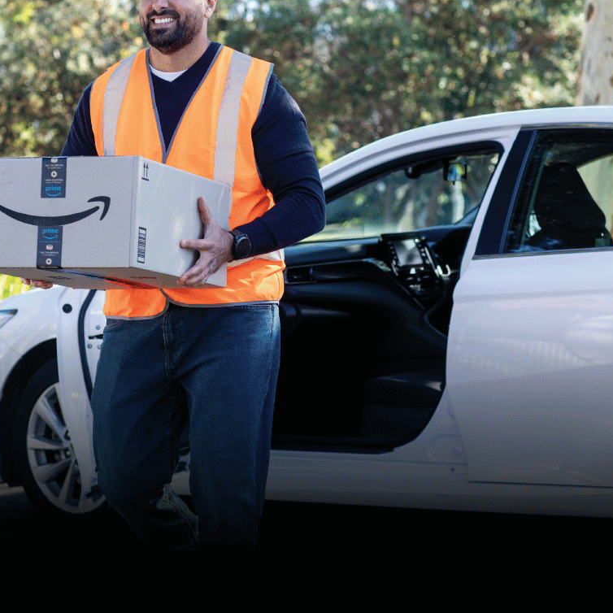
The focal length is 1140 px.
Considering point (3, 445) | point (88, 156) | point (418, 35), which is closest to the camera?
point (88, 156)

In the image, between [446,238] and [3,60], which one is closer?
[446,238]

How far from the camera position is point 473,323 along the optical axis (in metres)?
3.75

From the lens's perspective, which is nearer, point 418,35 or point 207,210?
point 207,210

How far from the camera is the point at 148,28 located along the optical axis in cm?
320

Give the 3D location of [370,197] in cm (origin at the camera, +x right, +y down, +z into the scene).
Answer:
(29, -49, 514)

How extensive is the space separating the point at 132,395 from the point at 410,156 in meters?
1.49

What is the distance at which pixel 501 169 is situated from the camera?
3994 millimetres

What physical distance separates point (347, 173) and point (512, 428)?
3.71 ft

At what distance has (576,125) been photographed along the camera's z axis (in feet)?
12.8

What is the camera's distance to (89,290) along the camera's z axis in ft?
14.5

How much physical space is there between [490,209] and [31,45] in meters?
19.9

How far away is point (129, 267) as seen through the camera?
2809 mm

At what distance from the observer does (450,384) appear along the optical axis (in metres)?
3.77

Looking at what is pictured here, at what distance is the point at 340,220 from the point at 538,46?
1804 centimetres

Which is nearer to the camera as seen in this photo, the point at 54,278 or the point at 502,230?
the point at 54,278

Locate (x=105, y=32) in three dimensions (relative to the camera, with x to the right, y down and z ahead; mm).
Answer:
(-3963, -5388, 22290)

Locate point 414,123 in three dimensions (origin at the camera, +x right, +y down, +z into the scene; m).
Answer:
(1.99, -3.37, 21.04)

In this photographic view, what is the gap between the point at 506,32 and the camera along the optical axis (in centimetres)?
2127

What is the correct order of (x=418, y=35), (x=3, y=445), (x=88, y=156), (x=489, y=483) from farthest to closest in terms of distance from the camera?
(x=418, y=35) > (x=3, y=445) > (x=489, y=483) > (x=88, y=156)

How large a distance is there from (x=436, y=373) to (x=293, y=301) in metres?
0.63

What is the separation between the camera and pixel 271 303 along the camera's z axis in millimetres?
3229

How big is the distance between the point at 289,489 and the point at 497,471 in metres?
0.79
